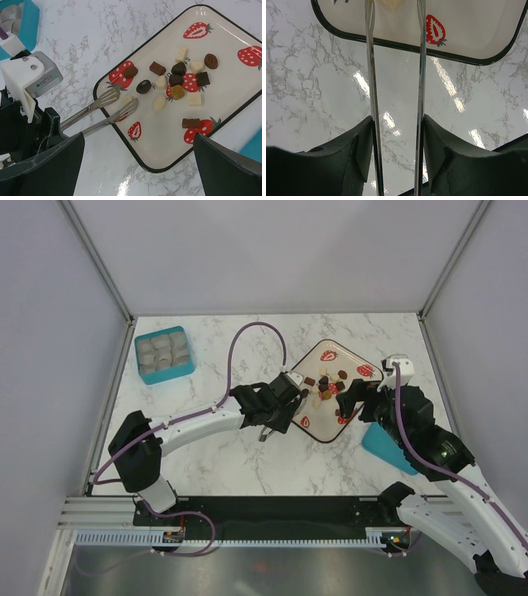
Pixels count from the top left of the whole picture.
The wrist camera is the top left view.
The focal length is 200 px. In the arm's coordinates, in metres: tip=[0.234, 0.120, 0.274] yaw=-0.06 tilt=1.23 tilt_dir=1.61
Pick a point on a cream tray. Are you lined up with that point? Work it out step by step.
Cream tray: pixel (221, 99)
Where the gripper would land if lowered vertically: (174, 165)
Error right in the image ~ 0.104 m
Error up in the image ~ 0.130 m
Image right, in the arm's axes = (cos(yaw), sin(yaw)) = (cos(-0.06), sin(-0.06)) = (0.998, -0.060)
Image up, in the arm's axes = (-sin(yaw), cos(yaw)) = (0.060, 0.998)
Move = error right * image right + error up * image up = 0.104 * (0.998, -0.060) + 0.130 * (0.060, 0.998) = (0.112, 0.123) m
Goal = tip + move = (0.234, 0.120) + (0.112, 0.123) = (0.346, 0.243) m
Length of the move = sqrt(0.112**2 + 0.123**2) = 0.166 m
Lined up (within 0.02 m)? 0.166 >= 0.02, so no
